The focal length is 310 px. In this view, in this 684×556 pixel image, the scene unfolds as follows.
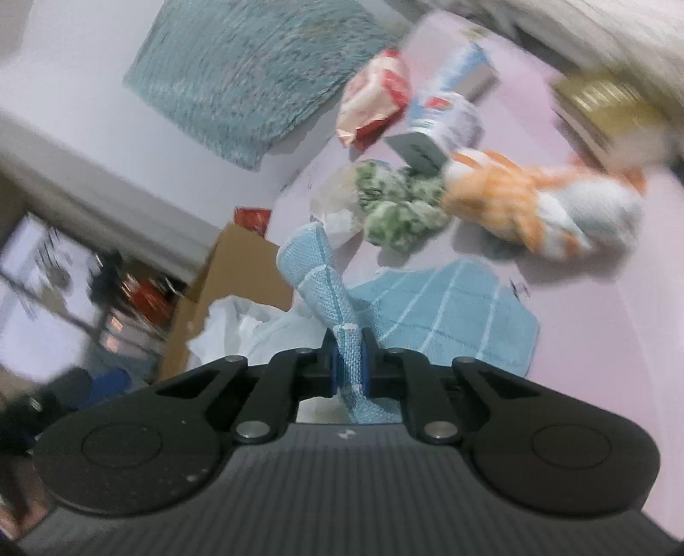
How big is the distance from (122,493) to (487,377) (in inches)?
3.47

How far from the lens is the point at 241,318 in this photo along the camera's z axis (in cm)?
24.4

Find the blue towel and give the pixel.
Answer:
(445,308)

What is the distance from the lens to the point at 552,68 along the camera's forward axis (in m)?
0.191

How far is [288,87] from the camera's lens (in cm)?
151.2

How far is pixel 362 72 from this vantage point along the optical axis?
45.6 centimetres

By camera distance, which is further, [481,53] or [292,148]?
[292,148]

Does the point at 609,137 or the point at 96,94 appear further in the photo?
the point at 96,94

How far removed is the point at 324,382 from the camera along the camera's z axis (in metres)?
0.086

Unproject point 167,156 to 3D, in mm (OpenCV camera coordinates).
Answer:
(-1008, -592, 1544)

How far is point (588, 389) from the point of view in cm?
10.6

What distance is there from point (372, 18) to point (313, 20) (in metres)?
0.285

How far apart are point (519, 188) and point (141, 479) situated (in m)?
0.179

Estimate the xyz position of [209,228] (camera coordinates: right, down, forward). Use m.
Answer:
(-0.697, -0.172, 1.535)

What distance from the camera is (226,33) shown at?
1.264 m

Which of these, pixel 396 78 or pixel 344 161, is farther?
pixel 344 161

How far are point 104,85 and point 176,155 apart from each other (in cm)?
74.8

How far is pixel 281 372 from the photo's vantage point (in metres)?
0.081
